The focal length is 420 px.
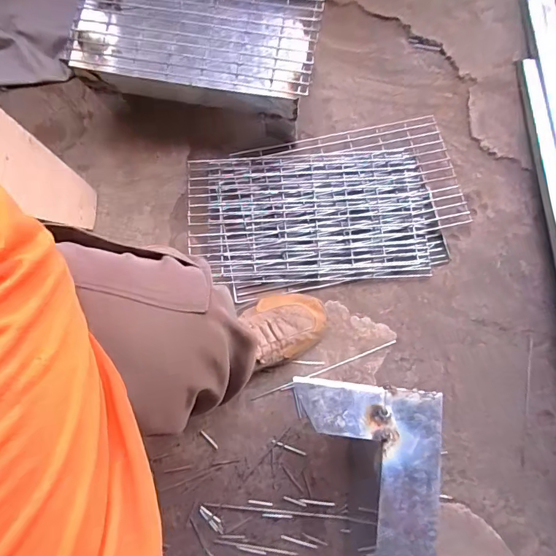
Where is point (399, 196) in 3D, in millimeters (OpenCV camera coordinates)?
(217, -146, 750)

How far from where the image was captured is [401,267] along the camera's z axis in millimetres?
729

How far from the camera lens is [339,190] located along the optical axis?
75.2 cm

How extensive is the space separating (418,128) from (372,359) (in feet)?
1.429

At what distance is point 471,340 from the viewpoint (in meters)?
0.699

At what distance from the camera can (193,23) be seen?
2.221ft

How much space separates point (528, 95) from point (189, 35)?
24.91 inches

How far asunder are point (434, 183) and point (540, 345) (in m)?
0.326

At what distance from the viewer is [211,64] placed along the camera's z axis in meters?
0.668

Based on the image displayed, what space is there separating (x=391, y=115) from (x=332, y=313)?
412mm

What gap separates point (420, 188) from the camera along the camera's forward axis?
0.755 metres

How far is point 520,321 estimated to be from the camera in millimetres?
703

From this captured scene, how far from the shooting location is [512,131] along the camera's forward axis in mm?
784

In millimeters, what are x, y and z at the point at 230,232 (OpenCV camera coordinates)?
(-83, -80, 736)

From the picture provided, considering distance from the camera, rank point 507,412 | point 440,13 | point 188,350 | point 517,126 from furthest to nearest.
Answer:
point 440,13, point 517,126, point 507,412, point 188,350

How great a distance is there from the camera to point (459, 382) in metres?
0.685

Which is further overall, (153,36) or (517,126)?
(517,126)

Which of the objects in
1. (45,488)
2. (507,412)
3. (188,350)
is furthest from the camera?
(507,412)

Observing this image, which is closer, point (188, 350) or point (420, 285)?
point (188, 350)

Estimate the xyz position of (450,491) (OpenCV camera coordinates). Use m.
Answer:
(0.266, 0.331, 0.649)

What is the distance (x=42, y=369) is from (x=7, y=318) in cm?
2.5

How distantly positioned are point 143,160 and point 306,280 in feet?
1.246

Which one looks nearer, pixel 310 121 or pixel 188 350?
pixel 188 350
